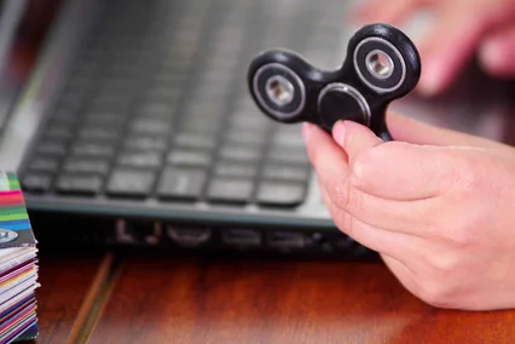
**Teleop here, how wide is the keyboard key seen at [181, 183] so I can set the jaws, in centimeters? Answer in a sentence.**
The physical width of the keyboard key seen at [181, 183] comes out to 1.5 cm.

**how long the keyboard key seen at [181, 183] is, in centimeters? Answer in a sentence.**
The true length of the keyboard key seen at [181, 183], not its pixel size, is 2.4 cm.

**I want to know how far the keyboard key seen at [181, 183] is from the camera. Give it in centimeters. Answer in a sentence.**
The estimated depth of the keyboard key seen at [181, 183] from the camera is 76.6 cm.

